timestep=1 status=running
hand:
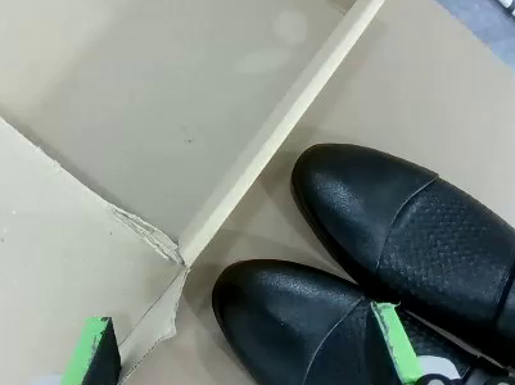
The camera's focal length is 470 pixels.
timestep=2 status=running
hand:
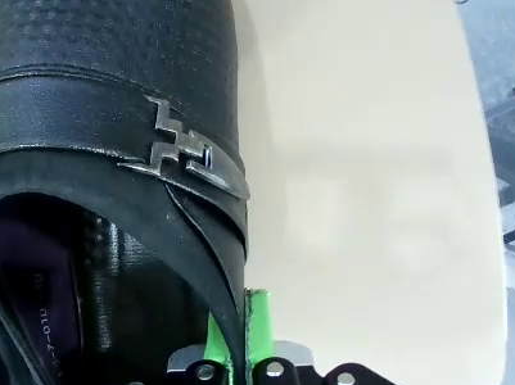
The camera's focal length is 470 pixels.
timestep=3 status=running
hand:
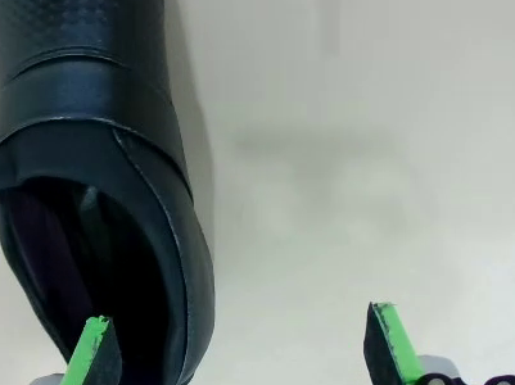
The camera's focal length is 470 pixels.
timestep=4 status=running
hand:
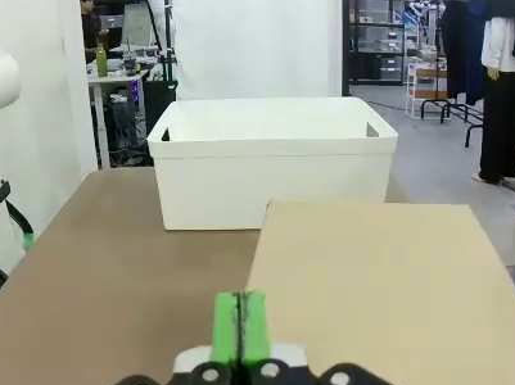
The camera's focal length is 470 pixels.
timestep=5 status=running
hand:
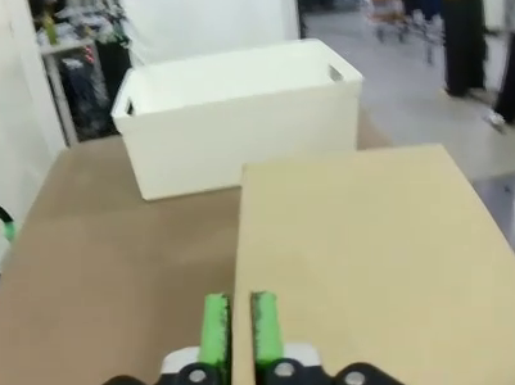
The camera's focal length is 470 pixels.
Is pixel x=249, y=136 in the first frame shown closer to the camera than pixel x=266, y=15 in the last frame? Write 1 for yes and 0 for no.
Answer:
1
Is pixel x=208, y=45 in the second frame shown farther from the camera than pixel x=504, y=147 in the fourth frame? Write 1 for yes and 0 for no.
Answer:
0
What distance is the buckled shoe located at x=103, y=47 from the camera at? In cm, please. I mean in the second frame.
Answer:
Around 11.0 centimeters
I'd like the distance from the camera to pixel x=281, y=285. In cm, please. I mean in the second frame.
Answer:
Around 24.9 centimeters
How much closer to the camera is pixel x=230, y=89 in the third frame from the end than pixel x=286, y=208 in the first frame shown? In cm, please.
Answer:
6.9 centimeters
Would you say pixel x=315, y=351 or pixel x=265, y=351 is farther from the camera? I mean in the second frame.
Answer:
Pixel x=315, y=351
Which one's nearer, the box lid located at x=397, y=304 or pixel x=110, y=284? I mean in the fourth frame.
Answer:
The box lid located at x=397, y=304
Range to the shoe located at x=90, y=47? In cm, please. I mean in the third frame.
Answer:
Around 14.2 centimeters
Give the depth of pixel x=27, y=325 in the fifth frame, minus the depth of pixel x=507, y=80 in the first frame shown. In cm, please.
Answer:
12.7 centimeters
